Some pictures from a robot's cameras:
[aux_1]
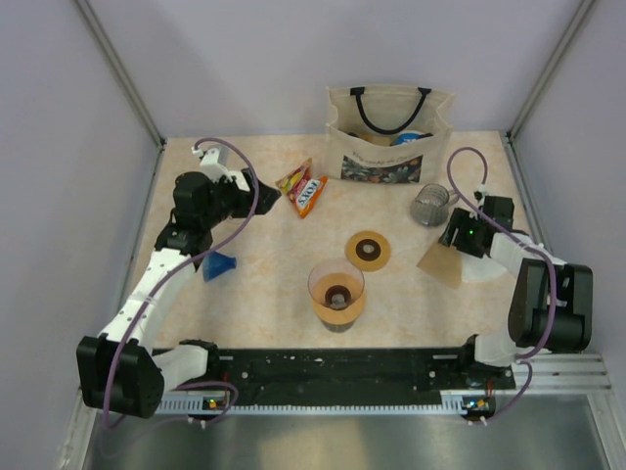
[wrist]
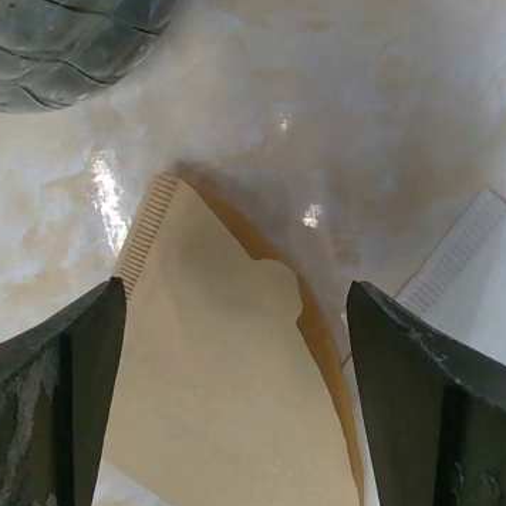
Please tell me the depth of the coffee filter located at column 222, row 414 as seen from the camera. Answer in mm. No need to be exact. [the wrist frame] about 184 millimeters
